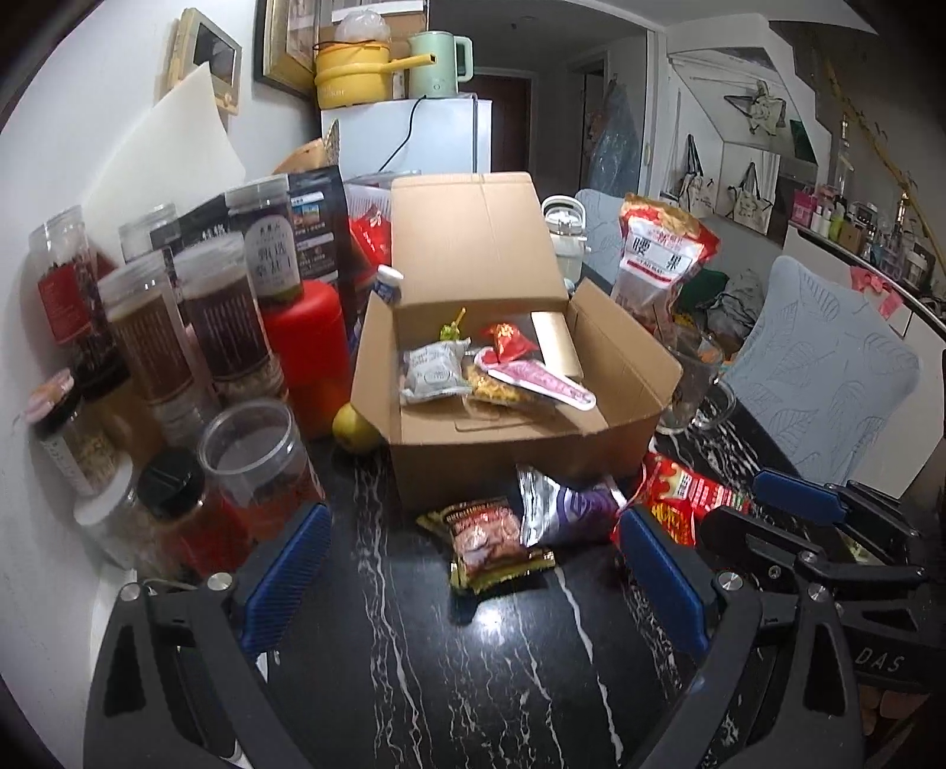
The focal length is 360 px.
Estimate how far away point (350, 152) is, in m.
0.84
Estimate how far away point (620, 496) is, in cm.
29.0
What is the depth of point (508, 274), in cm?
45.8
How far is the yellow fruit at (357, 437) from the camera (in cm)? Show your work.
Real size: about 4.9 cm
Edges: (336, 415), (371, 451)
Size in the image = sqrt((371 - 336)^2 + (451 - 415)^2) = 50 px
Depth = focal length * real size / size in the image = 360 * 4.9 / 50 = 35.3 cm
